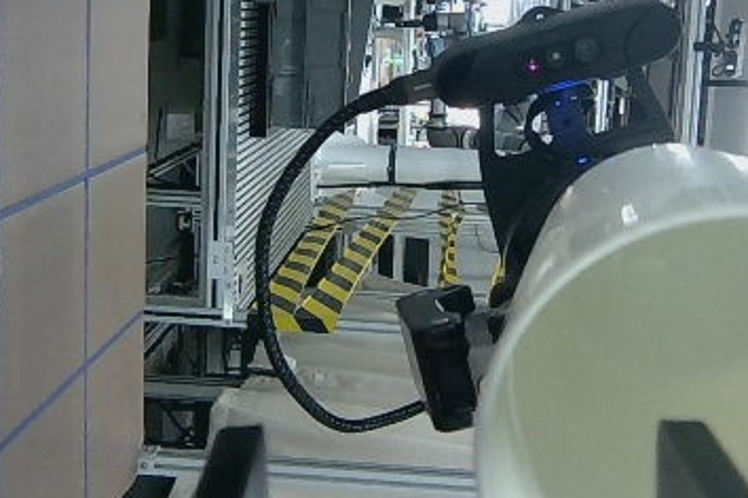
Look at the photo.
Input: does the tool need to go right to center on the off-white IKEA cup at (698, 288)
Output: Yep.
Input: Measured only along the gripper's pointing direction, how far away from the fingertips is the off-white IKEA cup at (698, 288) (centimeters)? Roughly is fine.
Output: 9 cm.
